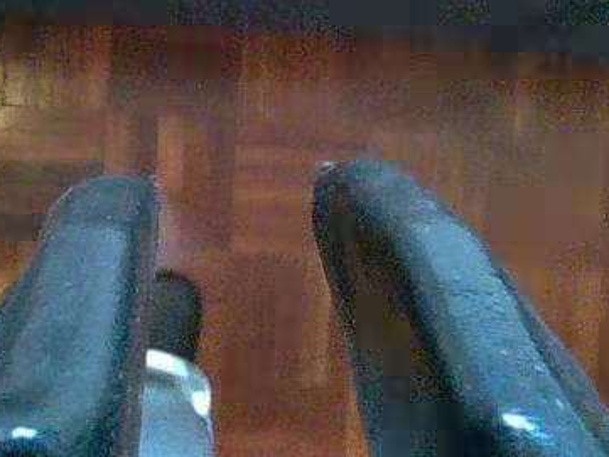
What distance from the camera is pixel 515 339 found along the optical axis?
0.213ft

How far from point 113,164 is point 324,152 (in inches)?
8.43

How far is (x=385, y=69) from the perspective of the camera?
687 mm

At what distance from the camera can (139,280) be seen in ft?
0.23

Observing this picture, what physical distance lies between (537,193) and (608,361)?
0.633 ft

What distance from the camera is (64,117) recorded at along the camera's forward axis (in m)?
0.63

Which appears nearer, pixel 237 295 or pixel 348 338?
pixel 348 338

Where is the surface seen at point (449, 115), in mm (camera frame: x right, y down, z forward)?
(146, -116, 699)

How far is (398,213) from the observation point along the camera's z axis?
79mm

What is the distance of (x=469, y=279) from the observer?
7.0cm

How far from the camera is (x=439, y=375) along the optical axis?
0.06 m

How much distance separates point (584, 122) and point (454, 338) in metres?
0.74

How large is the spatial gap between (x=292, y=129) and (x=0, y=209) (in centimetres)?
30.2

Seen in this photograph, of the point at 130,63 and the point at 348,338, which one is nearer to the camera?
the point at 348,338

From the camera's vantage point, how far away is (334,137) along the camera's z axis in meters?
0.68

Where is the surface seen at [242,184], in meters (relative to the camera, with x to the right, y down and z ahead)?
(-0.063, -0.044, 0.671)

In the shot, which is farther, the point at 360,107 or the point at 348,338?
the point at 360,107

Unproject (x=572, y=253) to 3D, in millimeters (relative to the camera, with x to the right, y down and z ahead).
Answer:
(274, 23, 741)

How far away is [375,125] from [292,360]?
25.0 cm

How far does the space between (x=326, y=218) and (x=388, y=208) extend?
0.074 feet

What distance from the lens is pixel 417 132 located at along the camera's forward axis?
0.70 meters
